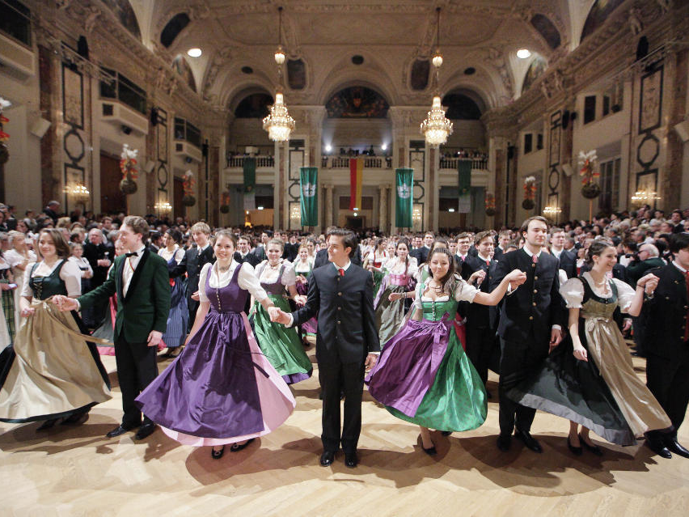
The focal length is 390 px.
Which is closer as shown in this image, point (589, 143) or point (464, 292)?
point (464, 292)

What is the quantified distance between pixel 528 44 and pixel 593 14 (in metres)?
3.69

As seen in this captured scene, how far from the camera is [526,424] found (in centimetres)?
310

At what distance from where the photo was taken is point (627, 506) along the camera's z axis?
2.43 m

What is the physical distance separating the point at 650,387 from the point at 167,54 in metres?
17.5

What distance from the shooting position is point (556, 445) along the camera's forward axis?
124 inches

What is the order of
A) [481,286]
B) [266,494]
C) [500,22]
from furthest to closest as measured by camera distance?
[500,22] > [481,286] > [266,494]

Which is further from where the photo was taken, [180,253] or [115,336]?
[180,253]

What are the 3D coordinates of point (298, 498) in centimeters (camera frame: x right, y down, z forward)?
(-29, 155, 250)

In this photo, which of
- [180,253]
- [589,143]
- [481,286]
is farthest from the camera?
[589,143]

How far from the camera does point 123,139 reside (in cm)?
1291

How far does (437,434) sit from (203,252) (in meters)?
3.60

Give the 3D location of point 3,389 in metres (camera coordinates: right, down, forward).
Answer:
(-2.68, 1.03, 3.06)

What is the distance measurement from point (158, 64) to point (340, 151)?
12089 mm

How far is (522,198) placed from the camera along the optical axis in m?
18.5

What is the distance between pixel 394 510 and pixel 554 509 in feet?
3.29

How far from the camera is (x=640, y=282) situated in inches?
110

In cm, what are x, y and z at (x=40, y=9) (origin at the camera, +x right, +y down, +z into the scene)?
(-702, -576, 899)

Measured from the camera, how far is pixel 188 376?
2.79m

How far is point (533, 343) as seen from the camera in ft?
9.66

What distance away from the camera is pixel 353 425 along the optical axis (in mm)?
2798

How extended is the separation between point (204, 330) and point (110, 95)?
1202 centimetres
